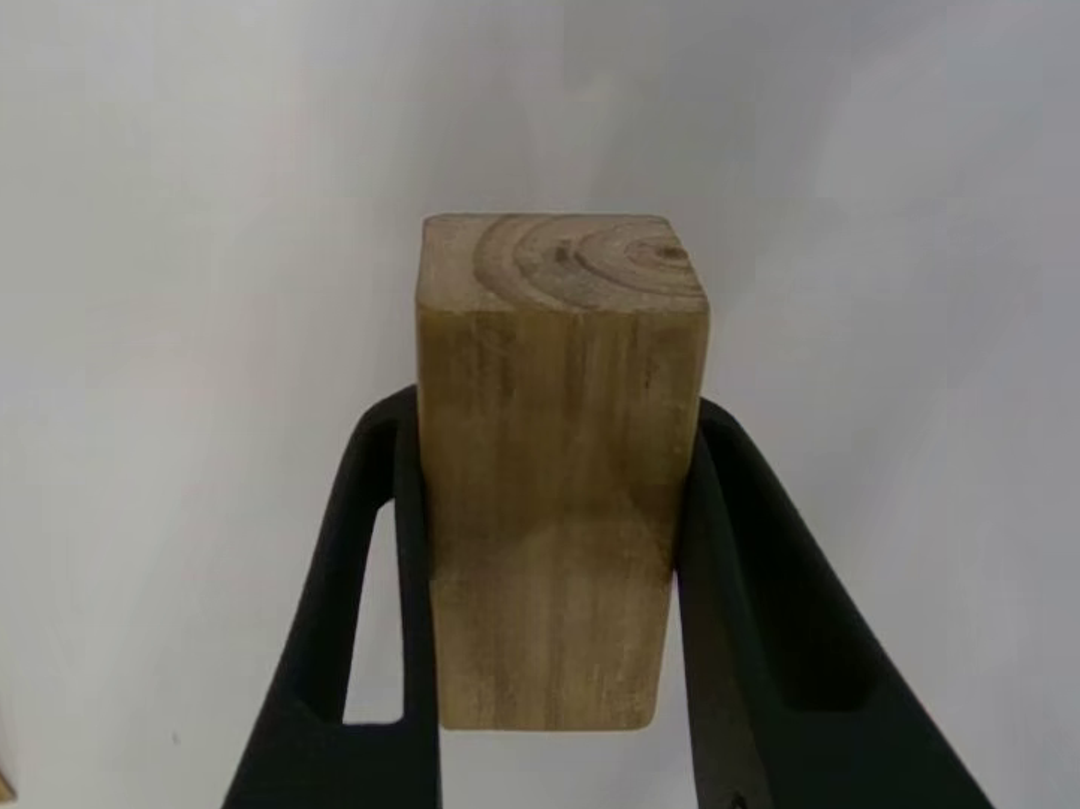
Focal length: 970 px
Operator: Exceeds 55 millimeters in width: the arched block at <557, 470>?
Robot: nope
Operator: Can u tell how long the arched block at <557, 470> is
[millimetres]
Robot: 62
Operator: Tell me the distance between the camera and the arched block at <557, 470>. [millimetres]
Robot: 101
